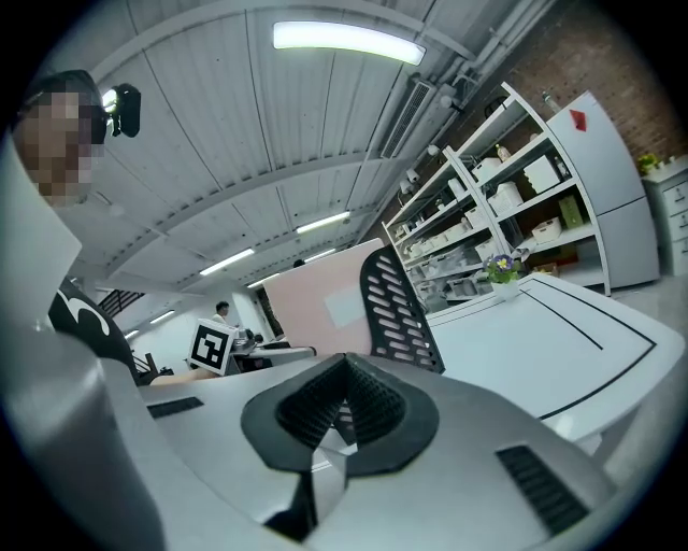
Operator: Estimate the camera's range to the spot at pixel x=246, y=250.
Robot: 299 centimetres.
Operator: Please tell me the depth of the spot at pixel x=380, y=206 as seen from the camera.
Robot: 426 centimetres.
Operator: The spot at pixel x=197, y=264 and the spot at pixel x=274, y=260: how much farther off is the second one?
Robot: 211 centimetres.
